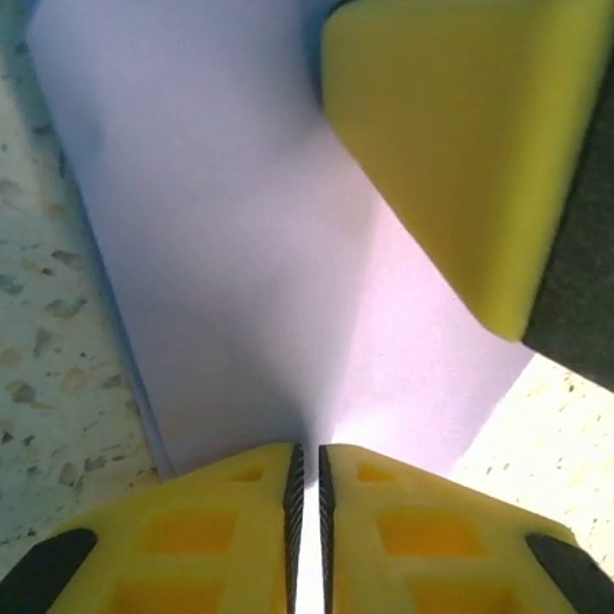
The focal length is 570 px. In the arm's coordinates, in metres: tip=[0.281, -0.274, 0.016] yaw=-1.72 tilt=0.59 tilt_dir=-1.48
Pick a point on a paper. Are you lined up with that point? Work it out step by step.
Paper: at (288, 315)
Where the gripper would land: (295, 455)
Error right in the picture: about -0.001 m
Error up in the picture: about 0.027 m
Picture right, in the arm's axes = (cos(yaw), sin(yaw)) = (cos(-1.72), sin(-1.72)) = (-0.149, -0.989)
Picture up, in the arm's axes = (-sin(yaw), cos(yaw)) = (0.989, -0.149)
Move = error right * picture right + error up * picture up = -0.001 * (-0.149, -0.989) + 0.027 * (0.989, -0.149) = (0.027, -0.003) m
New position = tip + move = (0.281, -0.274) + (0.027, -0.003) = (0.308, -0.277) m
Distance to move = sqrt(0.027^2 + (-0.003)^2) = 0.027 m
Lined up (within 0.02 m)? 0.027 >= 0.02, so no
